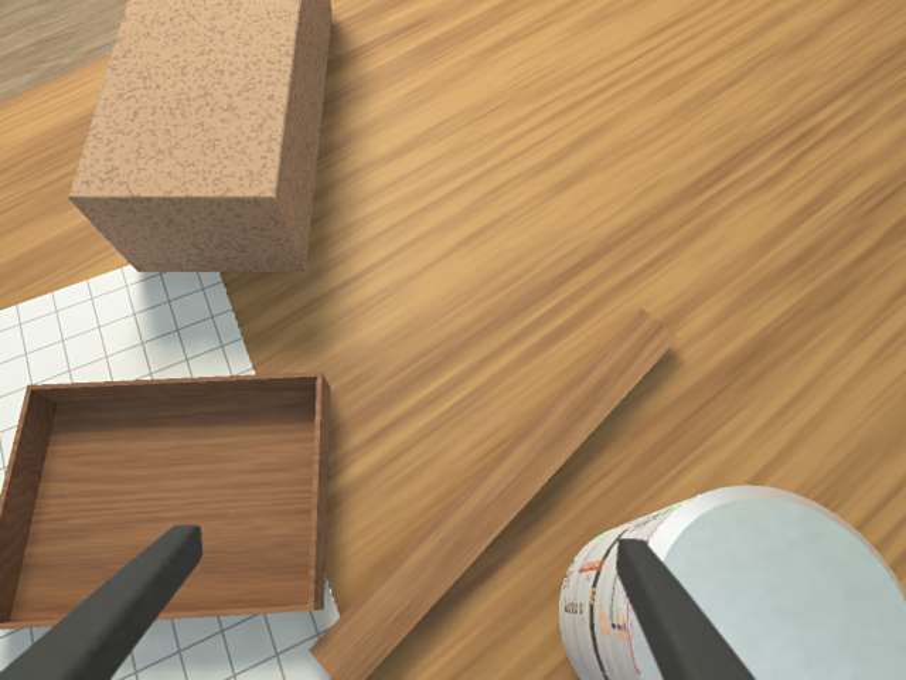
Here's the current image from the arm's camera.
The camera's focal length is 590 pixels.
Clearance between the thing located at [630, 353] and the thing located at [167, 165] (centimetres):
13.6
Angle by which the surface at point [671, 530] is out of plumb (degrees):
46
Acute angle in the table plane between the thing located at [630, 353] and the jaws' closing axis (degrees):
47
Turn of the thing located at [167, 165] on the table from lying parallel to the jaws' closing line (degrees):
88
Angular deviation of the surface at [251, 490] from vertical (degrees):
90
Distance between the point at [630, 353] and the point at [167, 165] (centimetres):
22.6
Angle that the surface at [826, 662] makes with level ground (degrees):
0
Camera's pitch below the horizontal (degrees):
67
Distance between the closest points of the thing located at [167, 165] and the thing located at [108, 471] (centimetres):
6.4
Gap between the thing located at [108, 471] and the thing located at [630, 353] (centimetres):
0.8
